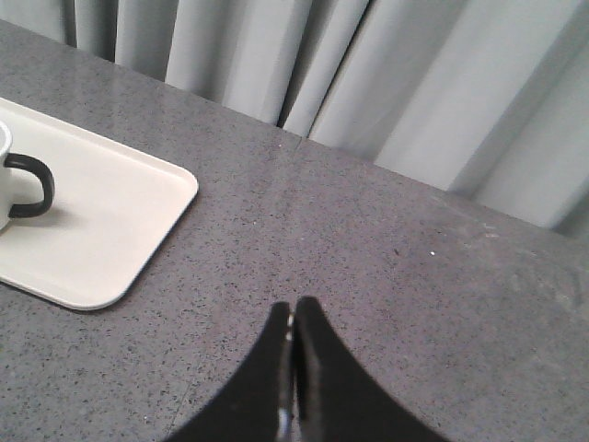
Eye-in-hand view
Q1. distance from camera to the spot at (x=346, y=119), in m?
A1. Approx. 0.687 m.

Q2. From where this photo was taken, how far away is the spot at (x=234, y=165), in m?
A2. Approx. 0.601 m.

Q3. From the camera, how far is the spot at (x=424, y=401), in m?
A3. Approx. 0.413 m.

